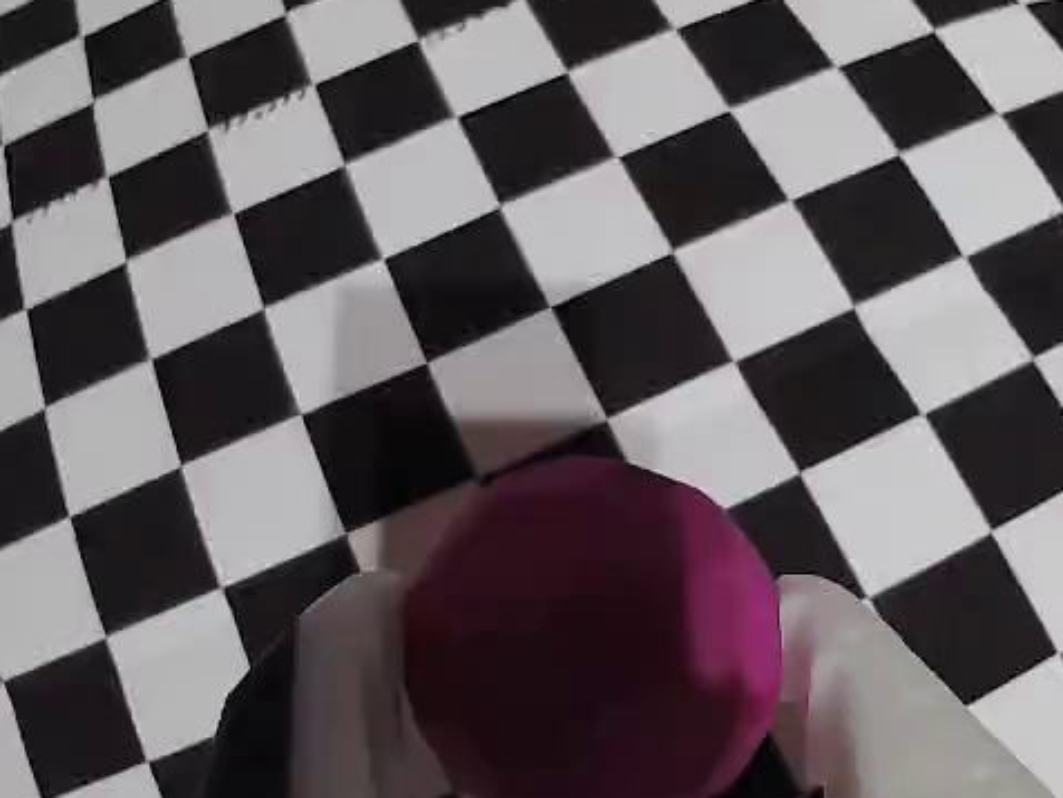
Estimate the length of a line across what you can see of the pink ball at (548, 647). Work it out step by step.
Physical size ≈ 3.8 cm
Edge pixels: (405, 647), (780, 647)
Size in pixels = 780 - 405 = 375 px
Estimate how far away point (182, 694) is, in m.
0.16
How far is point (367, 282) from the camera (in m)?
0.19
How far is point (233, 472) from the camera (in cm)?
17.3
